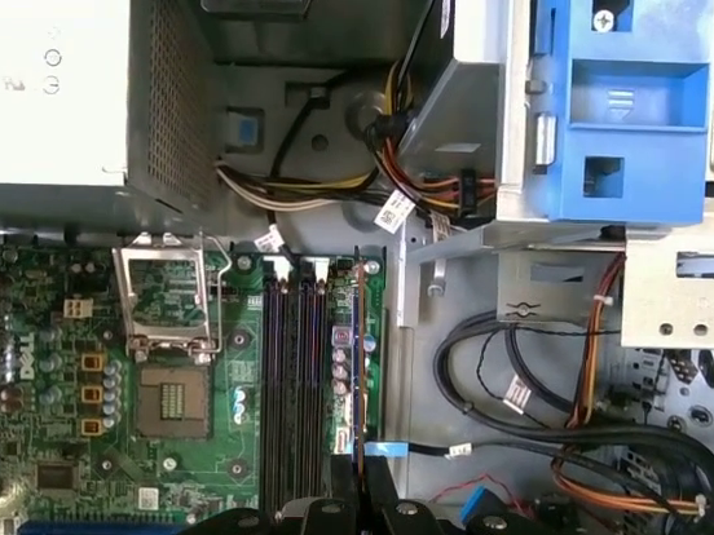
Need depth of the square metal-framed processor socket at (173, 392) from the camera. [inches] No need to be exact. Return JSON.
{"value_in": 11}
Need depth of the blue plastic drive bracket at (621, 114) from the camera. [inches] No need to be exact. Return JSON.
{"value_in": 5}
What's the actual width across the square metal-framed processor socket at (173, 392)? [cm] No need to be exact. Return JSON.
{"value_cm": 4}
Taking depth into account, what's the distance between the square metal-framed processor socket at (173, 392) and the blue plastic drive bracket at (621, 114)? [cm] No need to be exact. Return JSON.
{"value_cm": 25}
